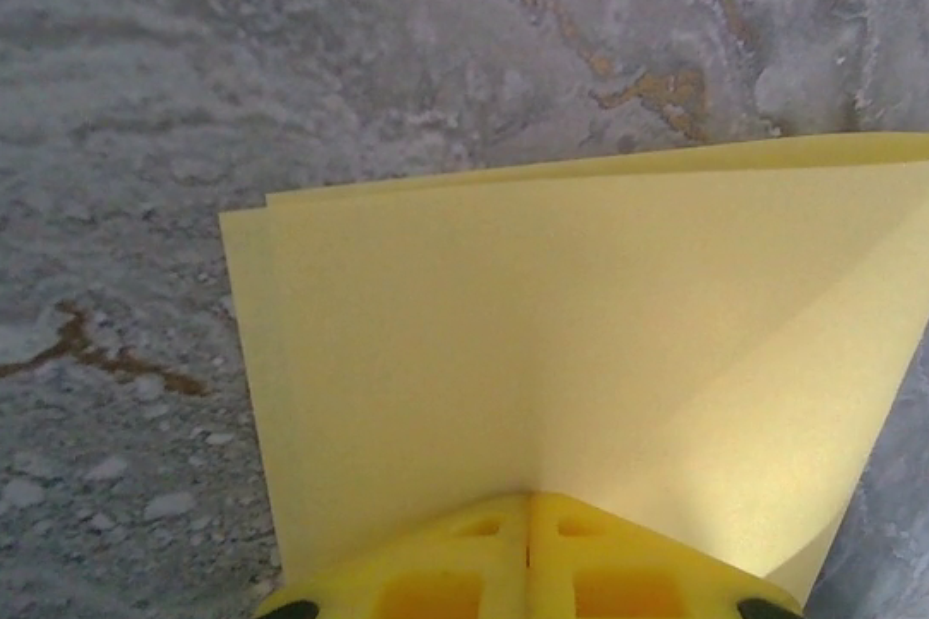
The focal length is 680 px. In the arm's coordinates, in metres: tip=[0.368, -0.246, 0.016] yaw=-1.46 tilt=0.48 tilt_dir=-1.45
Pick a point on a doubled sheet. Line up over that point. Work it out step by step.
Doubled sheet: pixel (592, 347)
Going straight down, the gripper lands at: (520, 526)
Offset right in the picture ~ 0.008 m
Offset up in the picture ~ 0.029 m
Picture right, in the arm's axes = (cos(yaw), sin(yaw)) = (cos(-1.46), sin(-1.46)) = (0.111, -0.994)
Picture up, in the arm's axes = (-sin(yaw), cos(yaw)) = (0.994, 0.111)
Move = offset right * picture right + offset up * picture up = 0.008 * (0.111, -0.994) + 0.029 * (0.994, 0.111) = (0.030, -0.005) m
New position = tip + move = (0.368, -0.246) + (0.030, -0.005) = (0.398, -0.251) m
Distance to move = sqrt(0.030**2 + (-0.005)**2) = 0.030 m
Lined up already (within 0.02 m)? 0.030 >= 0.02, so no
